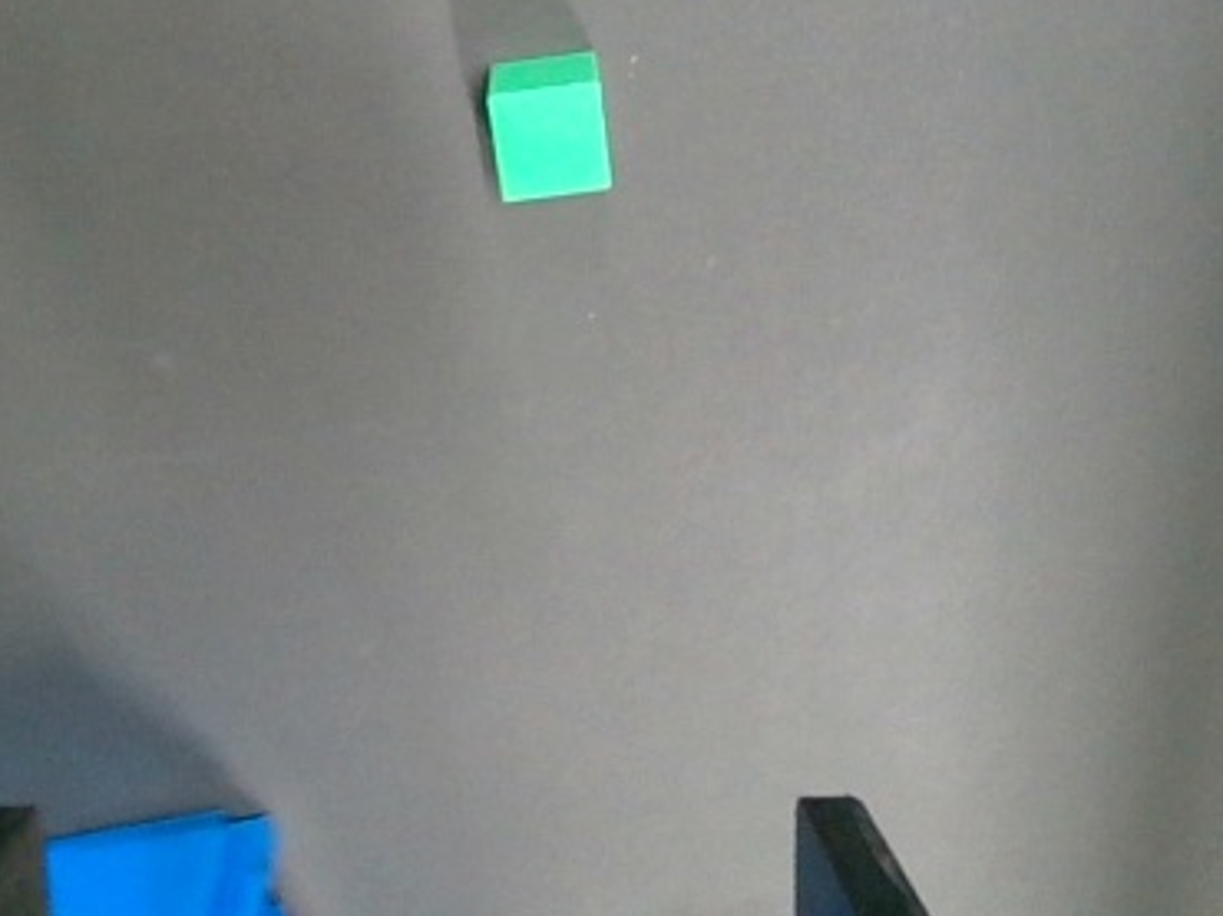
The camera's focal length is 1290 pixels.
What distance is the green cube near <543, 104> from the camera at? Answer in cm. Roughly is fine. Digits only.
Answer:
40
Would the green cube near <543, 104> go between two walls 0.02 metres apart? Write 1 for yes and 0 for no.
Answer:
0
